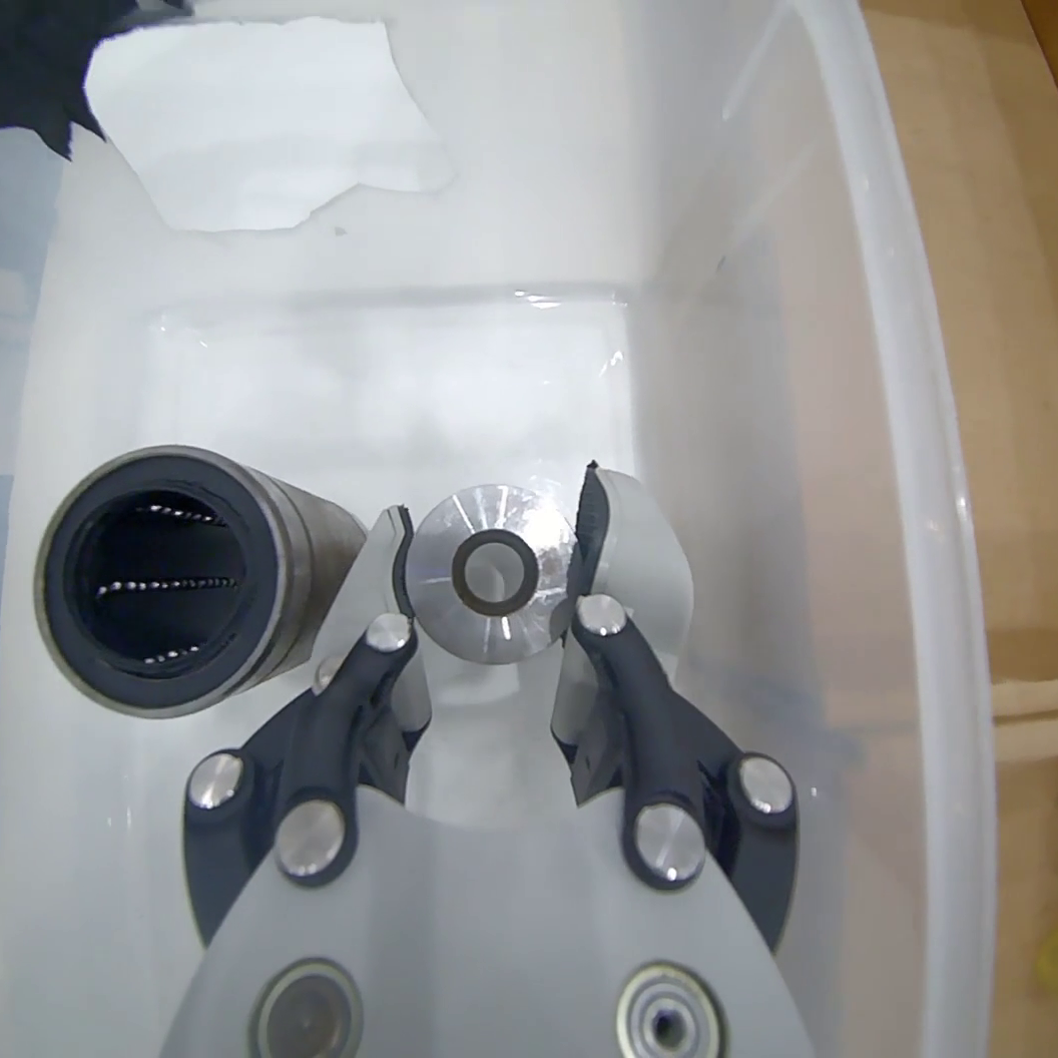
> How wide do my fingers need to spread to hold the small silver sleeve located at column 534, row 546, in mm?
36 millimeters
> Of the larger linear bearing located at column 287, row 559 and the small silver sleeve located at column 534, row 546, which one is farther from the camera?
the small silver sleeve
